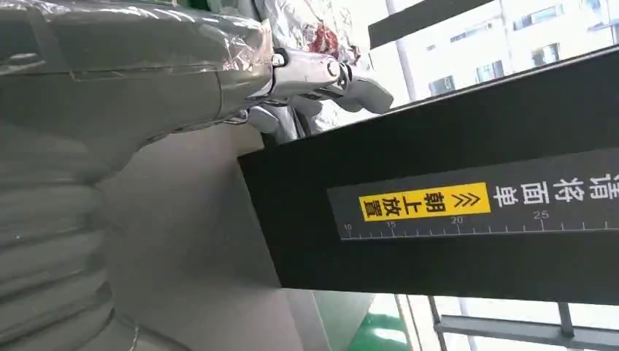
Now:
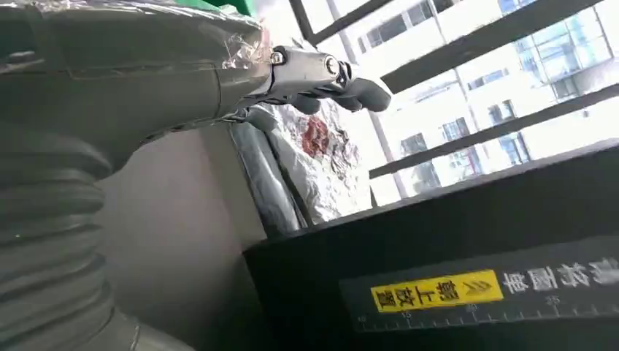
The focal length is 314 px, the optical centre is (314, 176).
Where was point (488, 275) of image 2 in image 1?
[479, 187]
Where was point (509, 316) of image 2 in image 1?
[494, 229]
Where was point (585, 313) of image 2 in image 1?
[572, 228]
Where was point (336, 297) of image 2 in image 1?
[324, 205]
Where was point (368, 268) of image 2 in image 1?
[358, 176]
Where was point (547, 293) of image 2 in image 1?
[536, 208]
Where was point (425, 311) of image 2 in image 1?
[410, 221]
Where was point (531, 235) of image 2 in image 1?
[531, 145]
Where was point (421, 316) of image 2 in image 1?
[405, 226]
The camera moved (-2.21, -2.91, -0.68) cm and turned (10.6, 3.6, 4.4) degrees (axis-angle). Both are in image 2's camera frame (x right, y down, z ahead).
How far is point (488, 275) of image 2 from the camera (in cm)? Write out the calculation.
In image 1: (479, 187)
Lens distortion: small
Corrected for the turn = (479, 187) rotated by (-10.6, -3.6, -4.4) degrees = (460, 233)
Shift in y = 233 - 275 = -42 px
Pixels from centre = 233 - 176 = 57 px
Depth = (focal length * move down - pixels from centre * move ahead) / shift = (314 * (-2.91) - 57 * (-0.68)) / (-42) = (-913.74 - (-38.76)) / (-42) = -874.98 / (-42) = 20.8 cm
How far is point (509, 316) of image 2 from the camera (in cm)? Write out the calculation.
In image 1: (494, 229)
Lens distortion: small
Corrected for the turn = (494, 229) rotated by (-10.6, -3.6, -4.4) degrees = (482, 275)
Shift in y = 275 - 316 = -41 px
Pixels from centre = 275 - 176 = 99 px
Depth = (focal length * move down - pixels from centre * move ahead) / shift = (314 * (-2.91) - 99 * (-0.68)) / (-41) = (-913.74 - (-67.32)) / (-41) = -846.42 / (-41) = 20.6 cm
